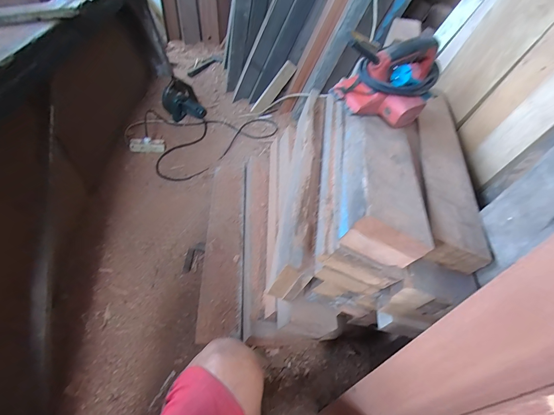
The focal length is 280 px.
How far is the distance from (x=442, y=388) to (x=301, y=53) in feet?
5.075

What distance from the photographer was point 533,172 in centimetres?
41.9

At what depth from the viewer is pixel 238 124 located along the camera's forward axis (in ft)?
5.193

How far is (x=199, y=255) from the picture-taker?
3.293 feet

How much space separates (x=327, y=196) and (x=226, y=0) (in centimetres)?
250.9

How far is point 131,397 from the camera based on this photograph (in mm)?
725

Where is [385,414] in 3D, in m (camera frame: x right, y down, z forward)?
(0.190, 0.363, 0.491)

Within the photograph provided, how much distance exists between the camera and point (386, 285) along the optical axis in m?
0.472

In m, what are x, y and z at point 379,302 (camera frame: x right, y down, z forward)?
(0.191, 0.177, 0.523)

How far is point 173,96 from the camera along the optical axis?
1550 millimetres

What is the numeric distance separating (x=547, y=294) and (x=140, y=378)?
0.886 metres

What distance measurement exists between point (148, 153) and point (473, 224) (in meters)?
1.370

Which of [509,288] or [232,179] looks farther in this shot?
[232,179]

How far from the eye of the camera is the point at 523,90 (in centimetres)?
64.8

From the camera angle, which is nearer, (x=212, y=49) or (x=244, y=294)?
(x=244, y=294)

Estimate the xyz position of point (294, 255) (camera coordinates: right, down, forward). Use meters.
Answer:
(0.030, 0.085, 0.491)

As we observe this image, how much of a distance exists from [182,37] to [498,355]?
285.1 centimetres

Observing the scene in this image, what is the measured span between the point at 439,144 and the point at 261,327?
59.1cm

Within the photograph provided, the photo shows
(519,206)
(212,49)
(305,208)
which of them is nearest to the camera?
(519,206)

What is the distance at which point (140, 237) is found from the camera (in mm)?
1064

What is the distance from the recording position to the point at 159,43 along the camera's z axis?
195.5cm

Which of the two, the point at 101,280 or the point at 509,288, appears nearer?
the point at 509,288

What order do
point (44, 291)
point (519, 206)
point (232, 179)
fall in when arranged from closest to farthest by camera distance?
point (519, 206)
point (44, 291)
point (232, 179)
